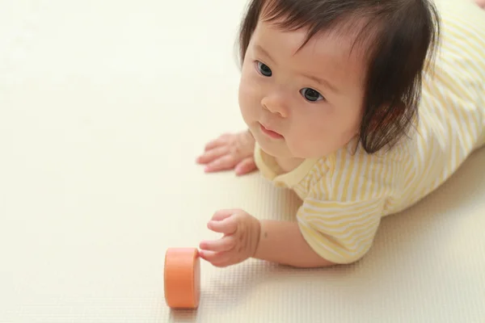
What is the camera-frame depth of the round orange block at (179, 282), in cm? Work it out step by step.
Edges: (181, 247), (181, 309)
Actual size parallel to the image plane ≈ 5.0 cm
Size in pixels = 309 - 247 = 62 px
Focal length ≈ 1180 px
Depth = focal length × actual size / size in pixels = 1180 × 5.0 / 62 = 95.2 cm
